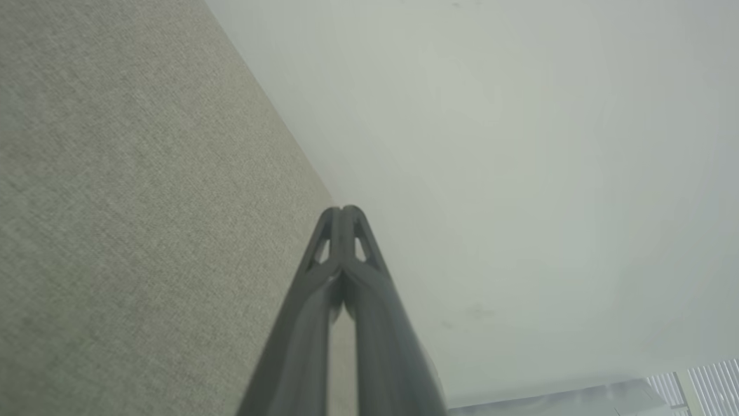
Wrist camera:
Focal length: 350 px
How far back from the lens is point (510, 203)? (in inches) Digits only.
27.1
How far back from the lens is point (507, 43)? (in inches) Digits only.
20.2
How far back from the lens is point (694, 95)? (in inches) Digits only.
22.0
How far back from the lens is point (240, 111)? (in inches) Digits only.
11.8
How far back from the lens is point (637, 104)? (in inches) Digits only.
22.4
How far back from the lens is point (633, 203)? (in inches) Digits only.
27.0
